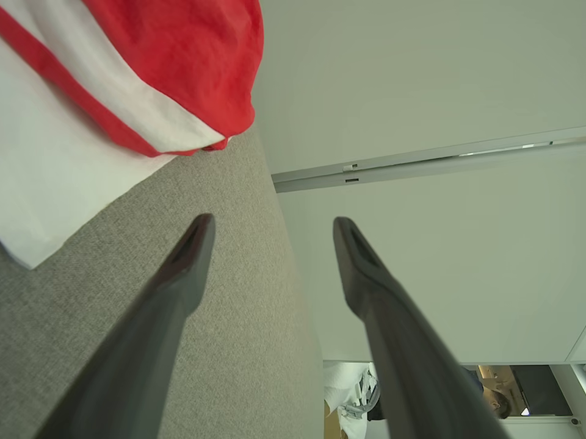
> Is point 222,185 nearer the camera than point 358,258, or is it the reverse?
point 358,258
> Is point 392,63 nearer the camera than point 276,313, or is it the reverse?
point 276,313
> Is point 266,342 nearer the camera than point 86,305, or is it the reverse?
point 86,305
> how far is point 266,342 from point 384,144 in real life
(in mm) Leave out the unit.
533
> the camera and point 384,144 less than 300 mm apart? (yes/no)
no
